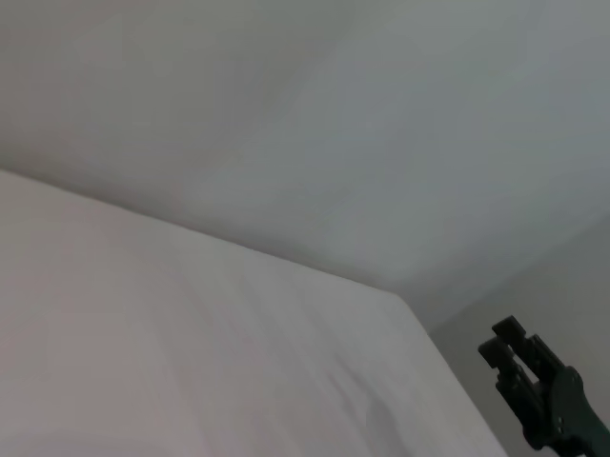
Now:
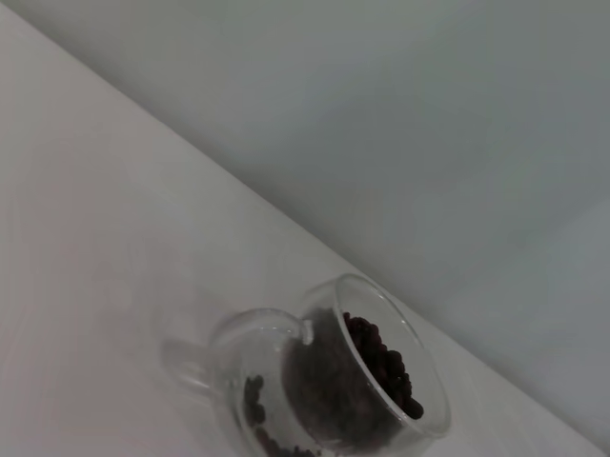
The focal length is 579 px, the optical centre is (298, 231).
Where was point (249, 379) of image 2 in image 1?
out of view
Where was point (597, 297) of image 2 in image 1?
[372, 151]
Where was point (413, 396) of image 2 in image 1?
out of view
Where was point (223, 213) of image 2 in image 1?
out of view
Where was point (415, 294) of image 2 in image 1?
[134, 188]
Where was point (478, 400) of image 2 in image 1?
[239, 309]
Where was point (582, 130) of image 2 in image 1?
out of view
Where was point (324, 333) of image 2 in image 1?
out of view
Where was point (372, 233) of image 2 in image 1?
[23, 114]
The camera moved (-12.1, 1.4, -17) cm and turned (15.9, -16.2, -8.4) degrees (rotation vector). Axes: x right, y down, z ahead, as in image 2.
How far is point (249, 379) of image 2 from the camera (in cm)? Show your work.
Match in image 1: out of view, so can't triangulate
Estimated depth ≈ 30.0 cm
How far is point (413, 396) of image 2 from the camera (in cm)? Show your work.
Match in image 1: out of view, so can't triangulate
Estimated depth ≈ 29.6 cm
